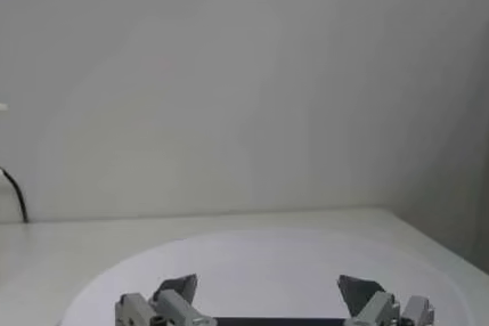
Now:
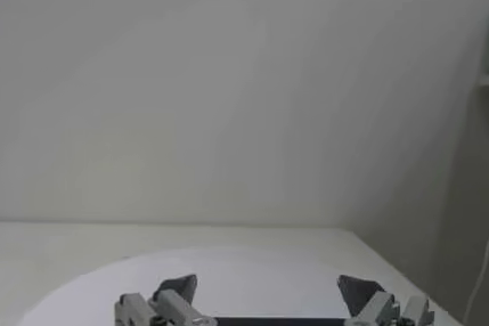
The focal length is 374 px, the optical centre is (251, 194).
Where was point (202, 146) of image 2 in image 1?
[230, 135]
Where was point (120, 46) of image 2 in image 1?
[144, 44]
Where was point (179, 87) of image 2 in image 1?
[204, 79]
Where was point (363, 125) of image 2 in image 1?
[390, 101]
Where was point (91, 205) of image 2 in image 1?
[129, 201]
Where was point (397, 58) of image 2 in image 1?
[421, 29]
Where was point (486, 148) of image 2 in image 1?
out of view
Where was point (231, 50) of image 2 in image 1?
[252, 38]
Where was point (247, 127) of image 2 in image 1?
[273, 112]
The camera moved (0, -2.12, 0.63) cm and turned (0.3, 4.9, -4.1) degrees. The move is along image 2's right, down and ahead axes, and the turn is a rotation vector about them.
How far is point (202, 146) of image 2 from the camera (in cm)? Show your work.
Same point in image 1: (230, 135)
Lens distortion: small
Corrected for the turn = (230, 135) rotated by (-0.3, -4.9, 4.1) degrees = (202, 134)
Disparity in y = 134 − 146 = -12 px
Pixels from centre = 134 − 194 = -60 px
Depth = (focal length × move down − pixels from centre × move ahead) ÷ disparity = (374 × (-2.12) − (-60) × 0.63) ÷ (-12) = (-792.88 − (-37.8)) ÷ (-12) = -755.08 ÷ (-12) = 62.9 cm
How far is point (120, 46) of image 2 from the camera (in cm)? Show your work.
Same point in image 1: (144, 44)
Lens distortion: small
Corrected for the turn = (144, 44) rotated by (-0.3, -4.9, 4.1) degrees = (120, 34)
Disparity in y = 34 − 46 = -12 px
Pixels from centre = 34 − 194 = -160 px
Depth = (focal length × move down − pixels from centre × move ahead) ÷ disparity = (374 × (-2.12) − (-160) × 0.63) ÷ (-12) = (-792.88 − (-100.8)) ÷ (-12) = -692.08 ÷ (-12) = 57.7 cm
